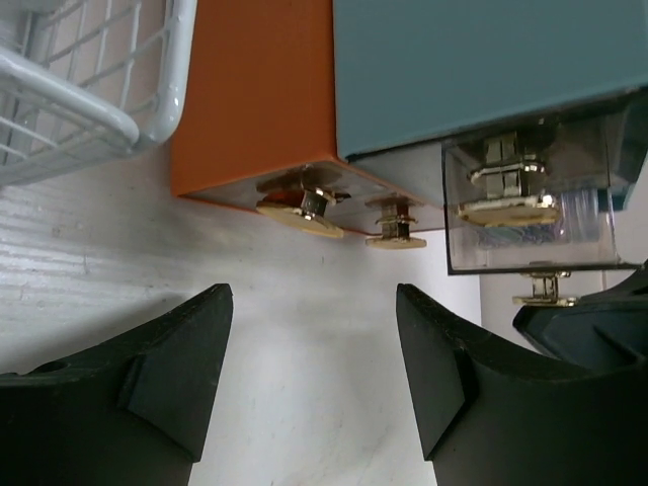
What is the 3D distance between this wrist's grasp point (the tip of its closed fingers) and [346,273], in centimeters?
10.5

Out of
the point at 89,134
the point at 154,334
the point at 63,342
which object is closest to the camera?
the point at 89,134

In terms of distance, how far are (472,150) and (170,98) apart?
0.231ft

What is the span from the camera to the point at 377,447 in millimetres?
266

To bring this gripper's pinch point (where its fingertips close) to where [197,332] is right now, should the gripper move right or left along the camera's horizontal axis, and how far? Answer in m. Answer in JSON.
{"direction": "left", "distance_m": 0.031}

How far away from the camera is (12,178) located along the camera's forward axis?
0.092 m

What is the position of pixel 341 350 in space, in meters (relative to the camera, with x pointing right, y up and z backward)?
(0.009, -0.062, -0.240)

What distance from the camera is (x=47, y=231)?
115mm

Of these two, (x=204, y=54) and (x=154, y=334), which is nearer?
(x=154, y=334)

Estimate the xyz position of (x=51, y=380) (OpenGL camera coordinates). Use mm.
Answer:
(-44, -21, -63)

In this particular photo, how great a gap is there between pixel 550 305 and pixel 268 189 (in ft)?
0.452

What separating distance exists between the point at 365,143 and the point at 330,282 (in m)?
0.146

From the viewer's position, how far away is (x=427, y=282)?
1.219 feet

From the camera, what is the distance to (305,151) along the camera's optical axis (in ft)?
0.354

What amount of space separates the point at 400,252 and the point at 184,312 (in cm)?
23.7

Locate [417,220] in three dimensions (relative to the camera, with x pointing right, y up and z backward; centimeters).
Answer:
(4.9, 1.5, -21.2)

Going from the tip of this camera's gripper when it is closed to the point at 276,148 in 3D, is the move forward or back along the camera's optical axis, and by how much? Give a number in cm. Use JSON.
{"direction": "back", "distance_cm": 3.6}

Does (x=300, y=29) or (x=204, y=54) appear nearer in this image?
(x=300, y=29)

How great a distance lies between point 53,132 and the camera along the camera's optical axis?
0.118m

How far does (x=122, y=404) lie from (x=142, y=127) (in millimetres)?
50

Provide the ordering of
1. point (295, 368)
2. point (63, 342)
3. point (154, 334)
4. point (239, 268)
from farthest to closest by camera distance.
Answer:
point (295, 368), point (239, 268), point (63, 342), point (154, 334)

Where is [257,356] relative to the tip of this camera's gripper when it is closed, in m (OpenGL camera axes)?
(-0.026, -0.034, -0.032)

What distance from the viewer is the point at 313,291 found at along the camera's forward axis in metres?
0.222

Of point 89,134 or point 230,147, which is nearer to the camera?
point 89,134

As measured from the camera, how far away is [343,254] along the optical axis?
252mm

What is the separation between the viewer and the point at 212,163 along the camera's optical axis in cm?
13.0

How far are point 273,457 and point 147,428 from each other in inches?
4.72
